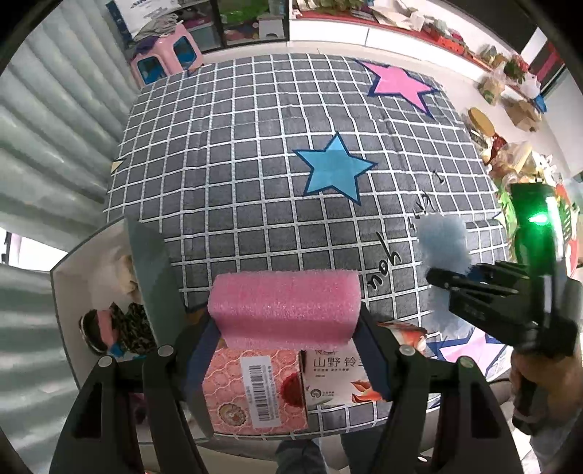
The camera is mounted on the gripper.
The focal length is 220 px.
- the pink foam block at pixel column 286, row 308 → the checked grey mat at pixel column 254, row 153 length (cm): 30
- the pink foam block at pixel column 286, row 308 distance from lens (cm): 9
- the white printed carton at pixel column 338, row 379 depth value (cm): 21
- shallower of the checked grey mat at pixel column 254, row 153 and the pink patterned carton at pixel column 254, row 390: pink patterned carton
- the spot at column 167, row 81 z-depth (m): 0.36
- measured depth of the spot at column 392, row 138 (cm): 33
